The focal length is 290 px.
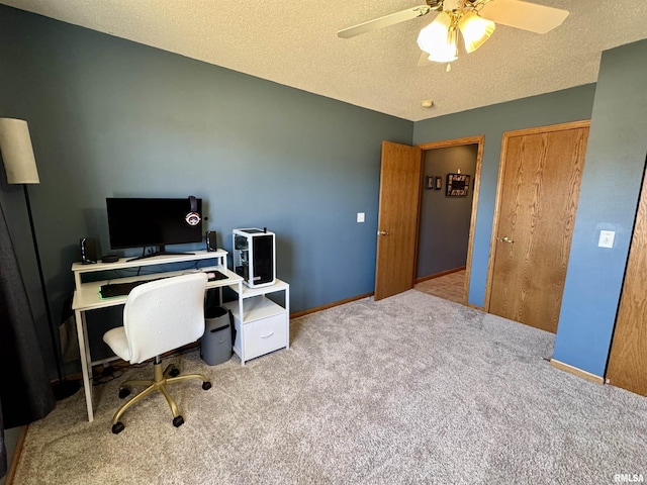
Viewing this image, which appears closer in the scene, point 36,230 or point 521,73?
point 36,230

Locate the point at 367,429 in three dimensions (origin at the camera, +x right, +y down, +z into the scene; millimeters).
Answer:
(263, 1121, 1705)

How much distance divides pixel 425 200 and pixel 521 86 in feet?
6.39

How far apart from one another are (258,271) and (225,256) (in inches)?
12.7

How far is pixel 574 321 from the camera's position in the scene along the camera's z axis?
90.3 inches

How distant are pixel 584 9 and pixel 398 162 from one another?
2133mm

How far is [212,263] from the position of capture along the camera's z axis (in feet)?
8.54

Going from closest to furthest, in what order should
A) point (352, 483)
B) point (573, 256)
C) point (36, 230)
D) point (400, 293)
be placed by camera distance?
1. point (352, 483)
2. point (36, 230)
3. point (573, 256)
4. point (400, 293)

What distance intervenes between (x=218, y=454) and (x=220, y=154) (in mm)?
2185

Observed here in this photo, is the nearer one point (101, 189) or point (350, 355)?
point (101, 189)

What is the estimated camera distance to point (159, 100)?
220 centimetres

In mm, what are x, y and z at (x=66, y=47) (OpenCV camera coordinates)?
(-1682, -1272, 1865)

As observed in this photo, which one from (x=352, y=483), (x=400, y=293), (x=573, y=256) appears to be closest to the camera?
(x=352, y=483)

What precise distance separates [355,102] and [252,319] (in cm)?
260

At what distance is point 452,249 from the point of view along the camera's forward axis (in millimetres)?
5090

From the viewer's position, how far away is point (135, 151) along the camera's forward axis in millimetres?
2160

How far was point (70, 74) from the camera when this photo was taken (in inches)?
74.5

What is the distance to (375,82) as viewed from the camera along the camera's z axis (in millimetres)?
2680

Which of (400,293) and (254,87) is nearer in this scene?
(254,87)

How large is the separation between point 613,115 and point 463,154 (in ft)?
9.31

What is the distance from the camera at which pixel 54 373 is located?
6.69 ft

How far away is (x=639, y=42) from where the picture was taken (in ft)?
6.28

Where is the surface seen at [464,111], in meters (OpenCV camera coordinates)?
(1.72, -1.60, 3.48)
